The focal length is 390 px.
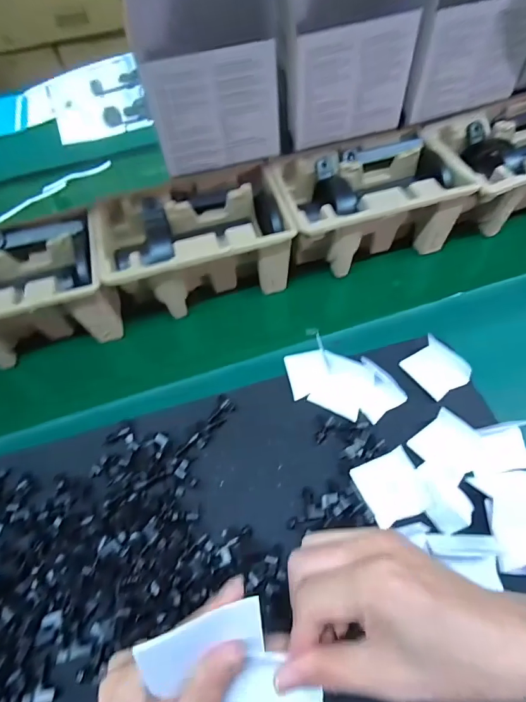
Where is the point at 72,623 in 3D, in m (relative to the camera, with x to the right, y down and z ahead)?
(-0.164, 0.235, 0.338)

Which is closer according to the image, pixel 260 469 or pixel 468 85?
pixel 260 469

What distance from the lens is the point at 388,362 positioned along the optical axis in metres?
0.456

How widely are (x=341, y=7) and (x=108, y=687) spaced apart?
0.673m

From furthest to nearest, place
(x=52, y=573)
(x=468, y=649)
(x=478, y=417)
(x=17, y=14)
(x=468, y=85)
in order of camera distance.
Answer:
(x=17, y=14), (x=468, y=85), (x=478, y=417), (x=52, y=573), (x=468, y=649)

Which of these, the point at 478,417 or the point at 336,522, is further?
the point at 478,417

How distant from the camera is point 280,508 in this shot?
15.06 inches

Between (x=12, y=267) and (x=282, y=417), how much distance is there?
0.372m

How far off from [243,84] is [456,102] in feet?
0.955

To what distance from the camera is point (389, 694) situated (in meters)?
0.180

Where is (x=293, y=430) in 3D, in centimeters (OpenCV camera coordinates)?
(3.2, 8.6, 42.4)

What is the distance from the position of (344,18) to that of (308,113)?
0.123 m

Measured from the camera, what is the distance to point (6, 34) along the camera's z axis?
1163 millimetres

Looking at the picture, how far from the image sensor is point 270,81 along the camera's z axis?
0.440 metres

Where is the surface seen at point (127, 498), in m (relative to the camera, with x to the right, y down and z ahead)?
(-0.131, 0.142, 0.378)

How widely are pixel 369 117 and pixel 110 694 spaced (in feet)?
2.032

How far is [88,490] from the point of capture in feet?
1.287

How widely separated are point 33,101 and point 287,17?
25.74 inches

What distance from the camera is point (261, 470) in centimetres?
40.6

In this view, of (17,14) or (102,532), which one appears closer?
(102,532)

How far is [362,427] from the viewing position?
1.339ft

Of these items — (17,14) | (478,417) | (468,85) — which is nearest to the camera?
(478,417)

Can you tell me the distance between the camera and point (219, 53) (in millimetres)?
415
